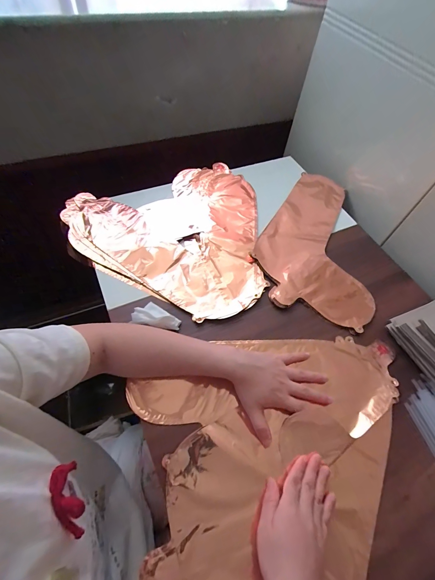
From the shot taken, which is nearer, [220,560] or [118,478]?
[220,560]

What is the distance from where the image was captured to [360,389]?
1.377 feet

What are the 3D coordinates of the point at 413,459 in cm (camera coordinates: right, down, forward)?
(27.3, 23.6, 37.4)

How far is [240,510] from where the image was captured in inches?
13.14

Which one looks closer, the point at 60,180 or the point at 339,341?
the point at 339,341

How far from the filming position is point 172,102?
86.2 cm

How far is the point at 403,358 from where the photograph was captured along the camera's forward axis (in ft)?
1.477

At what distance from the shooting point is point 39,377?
0.275 m

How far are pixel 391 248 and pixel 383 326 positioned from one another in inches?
8.55

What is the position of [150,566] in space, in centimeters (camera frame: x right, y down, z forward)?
(-7.5, 30.8, 29.9)

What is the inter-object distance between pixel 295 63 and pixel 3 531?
123.6cm

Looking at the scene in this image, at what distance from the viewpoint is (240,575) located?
0.304m

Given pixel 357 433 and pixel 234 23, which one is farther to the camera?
pixel 234 23

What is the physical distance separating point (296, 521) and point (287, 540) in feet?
0.067

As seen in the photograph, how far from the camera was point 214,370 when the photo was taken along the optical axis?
1.254ft

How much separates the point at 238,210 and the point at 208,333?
1.031ft

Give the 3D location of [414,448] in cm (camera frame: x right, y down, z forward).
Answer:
(28.1, 22.6, 38.2)

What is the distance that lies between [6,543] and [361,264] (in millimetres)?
631

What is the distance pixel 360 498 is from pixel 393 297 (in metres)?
0.347

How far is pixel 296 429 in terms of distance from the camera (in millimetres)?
379

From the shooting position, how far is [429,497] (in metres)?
0.352

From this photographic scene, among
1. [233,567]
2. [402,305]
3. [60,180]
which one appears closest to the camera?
[233,567]

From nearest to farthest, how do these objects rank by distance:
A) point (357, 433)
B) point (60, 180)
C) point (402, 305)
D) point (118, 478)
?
point (357, 433)
point (118, 478)
point (402, 305)
point (60, 180)
